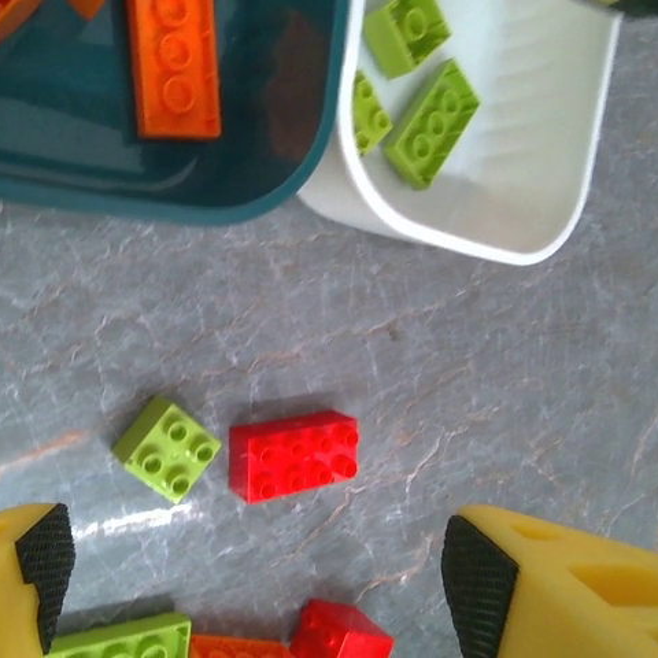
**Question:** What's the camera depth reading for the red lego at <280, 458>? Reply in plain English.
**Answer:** It's about 25.0 cm away.

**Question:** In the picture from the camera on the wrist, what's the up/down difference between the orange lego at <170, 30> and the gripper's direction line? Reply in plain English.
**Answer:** Should be 8.6 cm up.

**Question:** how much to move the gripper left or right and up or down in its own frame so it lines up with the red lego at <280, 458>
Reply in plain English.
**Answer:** Aligning the claw with the red lego at <280, 458> in the gripper frame takes 1.0 cm right and 9.0 cm down.

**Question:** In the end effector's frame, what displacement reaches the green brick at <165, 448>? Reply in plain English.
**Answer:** Shift 3.8 cm left, 6.8 cm down and 10.7 cm forward.

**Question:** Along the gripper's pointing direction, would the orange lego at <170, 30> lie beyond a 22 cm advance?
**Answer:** no

